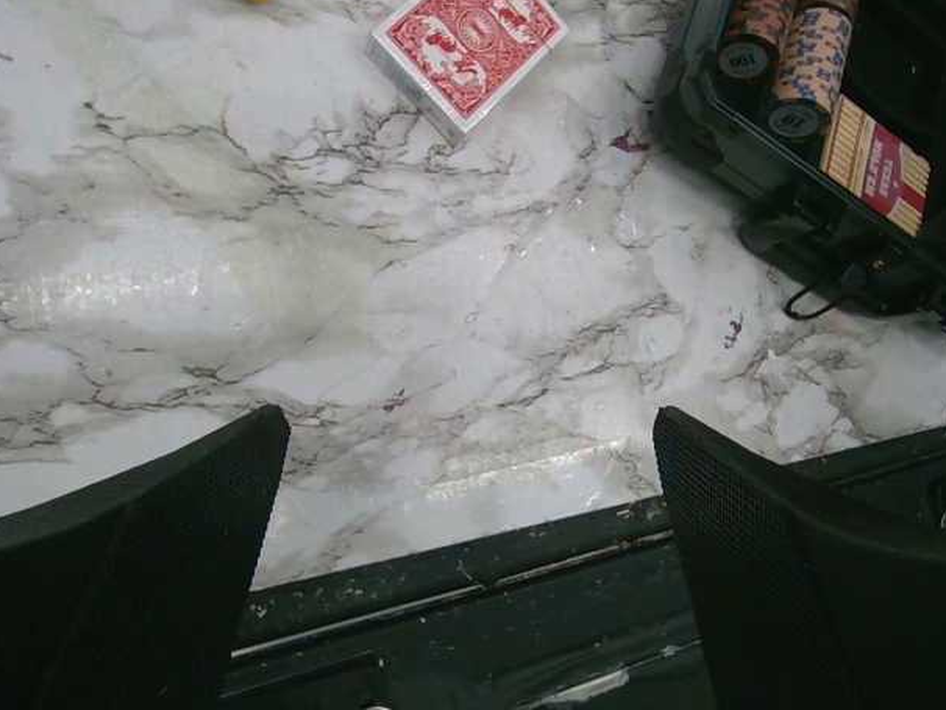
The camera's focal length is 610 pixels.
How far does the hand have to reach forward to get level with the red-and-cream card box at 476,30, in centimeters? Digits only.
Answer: 23.7
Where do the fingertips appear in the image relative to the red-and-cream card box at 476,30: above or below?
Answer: below
